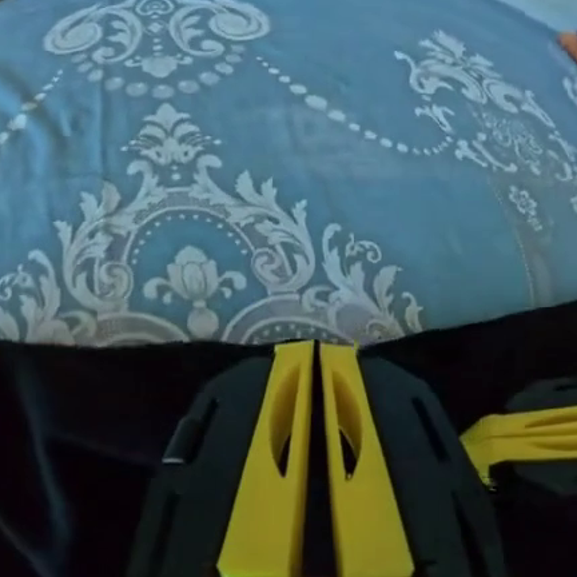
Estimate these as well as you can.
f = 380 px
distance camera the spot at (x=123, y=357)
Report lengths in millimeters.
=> 221 millimeters
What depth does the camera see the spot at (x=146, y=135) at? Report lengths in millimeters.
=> 303 millimeters
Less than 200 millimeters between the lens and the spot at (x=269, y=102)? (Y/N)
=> N
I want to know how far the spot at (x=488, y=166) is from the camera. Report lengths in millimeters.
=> 379 millimeters
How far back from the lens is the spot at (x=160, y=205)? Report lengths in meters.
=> 0.276 meters
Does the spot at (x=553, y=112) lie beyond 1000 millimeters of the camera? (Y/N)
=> N
